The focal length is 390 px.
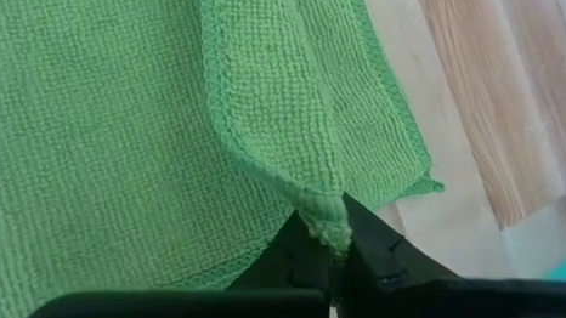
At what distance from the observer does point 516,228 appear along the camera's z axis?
17.6 cm

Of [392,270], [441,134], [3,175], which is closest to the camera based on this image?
[392,270]

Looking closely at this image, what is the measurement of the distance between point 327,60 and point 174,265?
8.9cm

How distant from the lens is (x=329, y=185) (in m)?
0.101

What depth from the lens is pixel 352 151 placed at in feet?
0.480

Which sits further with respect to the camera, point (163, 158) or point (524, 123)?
point (524, 123)

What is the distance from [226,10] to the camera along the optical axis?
4.28 inches

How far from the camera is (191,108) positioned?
0.429 ft

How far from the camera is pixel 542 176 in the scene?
182 millimetres

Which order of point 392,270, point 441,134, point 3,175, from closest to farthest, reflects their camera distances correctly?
point 392,270, point 3,175, point 441,134

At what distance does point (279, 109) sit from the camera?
106mm

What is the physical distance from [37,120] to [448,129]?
15.3cm

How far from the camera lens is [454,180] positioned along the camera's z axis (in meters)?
0.167

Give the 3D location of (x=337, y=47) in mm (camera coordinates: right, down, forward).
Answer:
(20, -42, 147)

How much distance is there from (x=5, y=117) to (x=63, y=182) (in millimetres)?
26

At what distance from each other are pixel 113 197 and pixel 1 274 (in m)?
0.037

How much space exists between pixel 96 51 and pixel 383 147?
0.106m

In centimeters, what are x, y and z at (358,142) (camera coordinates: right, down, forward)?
(2.8, -0.6, 14.7)

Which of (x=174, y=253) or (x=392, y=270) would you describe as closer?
(x=392, y=270)

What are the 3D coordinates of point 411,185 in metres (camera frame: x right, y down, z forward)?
(0.051, 0.010, 0.158)

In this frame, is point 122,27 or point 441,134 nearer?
point 122,27

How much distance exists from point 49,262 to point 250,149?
71mm

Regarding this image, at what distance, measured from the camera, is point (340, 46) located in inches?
5.83
